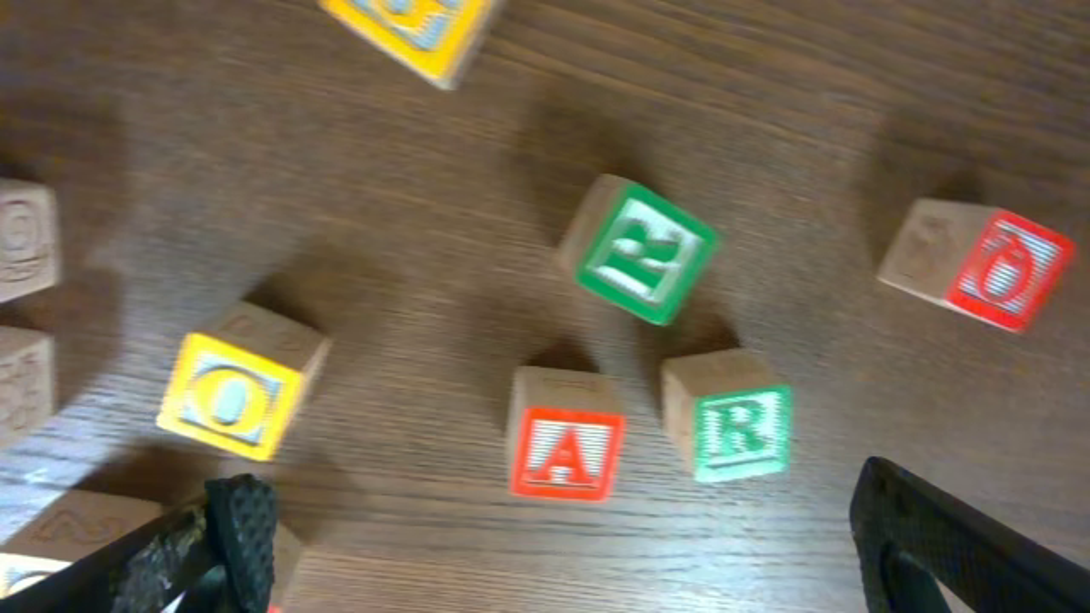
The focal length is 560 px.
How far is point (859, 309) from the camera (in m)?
0.19
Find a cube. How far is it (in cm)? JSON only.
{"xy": [724, 394], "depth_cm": 16.4}
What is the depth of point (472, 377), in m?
0.19
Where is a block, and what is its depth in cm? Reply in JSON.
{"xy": [637, 247], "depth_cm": 14.7}
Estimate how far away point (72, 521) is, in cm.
17.1
